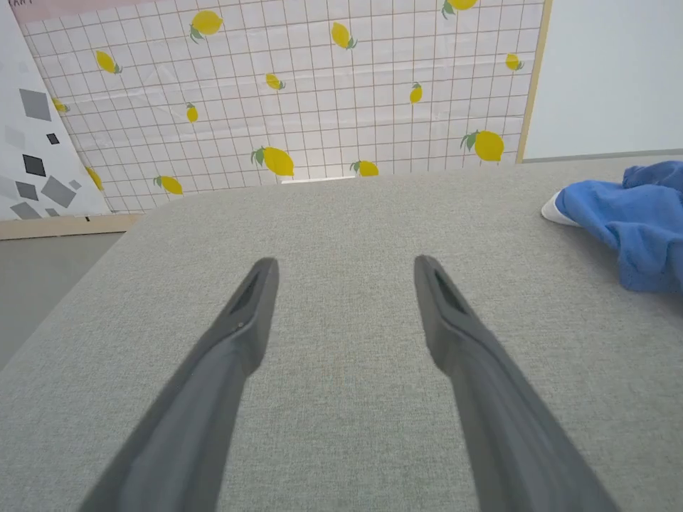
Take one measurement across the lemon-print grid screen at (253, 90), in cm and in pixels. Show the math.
Physical size: about 122.5 cm
Edges: (66, 116), (535, 53)
Size in pixels = sqrt((535 - 66)^2 + (116 - 53)^2) = 473 px
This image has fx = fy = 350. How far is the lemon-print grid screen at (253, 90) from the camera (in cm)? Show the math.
Distance = focal length * physical size / size in pixels = 350 * 122.5 / 473 = 90.6 cm
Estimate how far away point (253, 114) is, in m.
0.92
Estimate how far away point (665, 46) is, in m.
0.95
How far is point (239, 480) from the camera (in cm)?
19.1
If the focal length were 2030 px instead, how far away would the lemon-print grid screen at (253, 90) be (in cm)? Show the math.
Distance = focal length * physical size / size in pixels = 2030 * 122.5 / 473 = 525.7 cm
